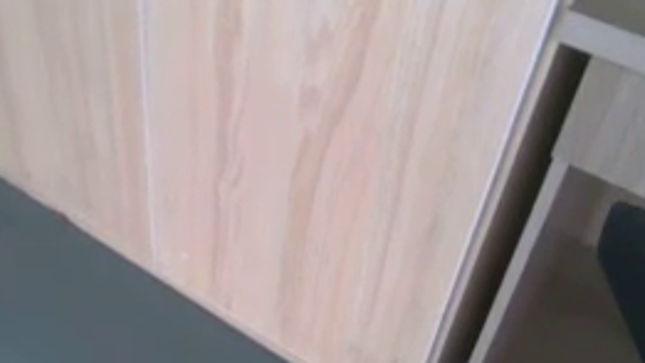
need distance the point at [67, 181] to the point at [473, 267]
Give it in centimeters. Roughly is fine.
57 centimeters
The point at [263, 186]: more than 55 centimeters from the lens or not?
yes
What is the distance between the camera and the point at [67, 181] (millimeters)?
1095 millimeters
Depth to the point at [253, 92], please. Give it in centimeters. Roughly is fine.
83 centimeters
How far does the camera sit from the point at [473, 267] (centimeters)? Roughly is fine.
82 centimeters
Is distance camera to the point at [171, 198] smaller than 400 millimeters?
no
